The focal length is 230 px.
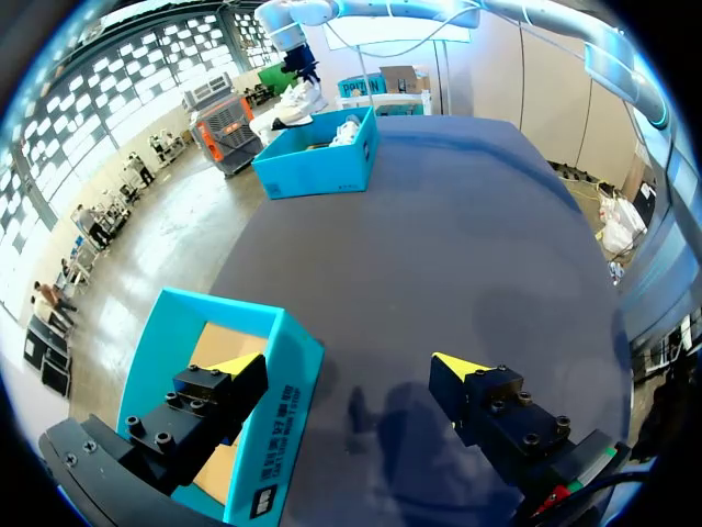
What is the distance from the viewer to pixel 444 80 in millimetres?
1485

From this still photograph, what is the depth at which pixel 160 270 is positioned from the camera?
6.795 feet

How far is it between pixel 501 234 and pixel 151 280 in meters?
3.11

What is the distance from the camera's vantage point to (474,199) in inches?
19.17

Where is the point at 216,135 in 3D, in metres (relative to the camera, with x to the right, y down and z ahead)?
(-1.746, -1.761, 2.323)

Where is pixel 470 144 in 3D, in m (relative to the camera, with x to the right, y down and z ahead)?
(0.428, -0.441, 0.653)

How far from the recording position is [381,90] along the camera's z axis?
1497 mm

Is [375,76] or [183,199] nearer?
[375,76]

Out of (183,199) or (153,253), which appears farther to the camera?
(183,199)

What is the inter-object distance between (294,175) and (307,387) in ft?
1.68

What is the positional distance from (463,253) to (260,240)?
474 mm

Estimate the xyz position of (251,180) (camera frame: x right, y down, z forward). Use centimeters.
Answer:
(-125.8, -114.5, 266.4)

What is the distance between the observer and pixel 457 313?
1.127ft

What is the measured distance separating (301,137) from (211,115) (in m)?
2.53

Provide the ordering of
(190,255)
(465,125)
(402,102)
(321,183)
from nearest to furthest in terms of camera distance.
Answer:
1. (321,183)
2. (465,125)
3. (402,102)
4. (190,255)

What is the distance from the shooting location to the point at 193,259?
1.98 meters

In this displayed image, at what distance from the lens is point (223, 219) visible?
2.27m

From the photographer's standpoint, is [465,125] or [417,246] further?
[465,125]

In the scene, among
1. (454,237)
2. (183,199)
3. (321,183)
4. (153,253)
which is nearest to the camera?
(454,237)

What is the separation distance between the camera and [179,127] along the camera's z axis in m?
5.28

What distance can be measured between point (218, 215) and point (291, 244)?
7.748 ft

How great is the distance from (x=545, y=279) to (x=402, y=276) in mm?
295

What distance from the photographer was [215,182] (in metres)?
3.05
